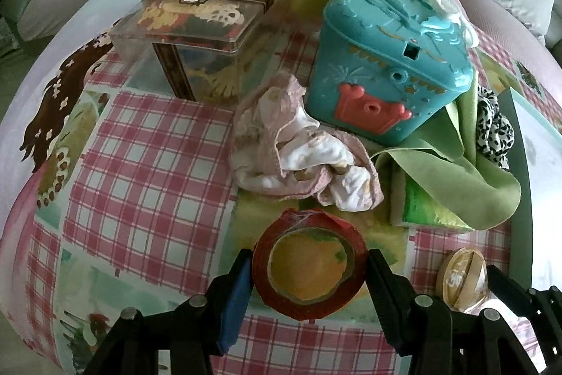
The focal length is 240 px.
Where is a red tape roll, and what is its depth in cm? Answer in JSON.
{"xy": [294, 221], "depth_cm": 11.2}
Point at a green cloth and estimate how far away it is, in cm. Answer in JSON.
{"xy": [440, 156], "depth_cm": 14.8}
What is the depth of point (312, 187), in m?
0.122
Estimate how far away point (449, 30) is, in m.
0.094
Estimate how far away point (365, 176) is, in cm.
12.6
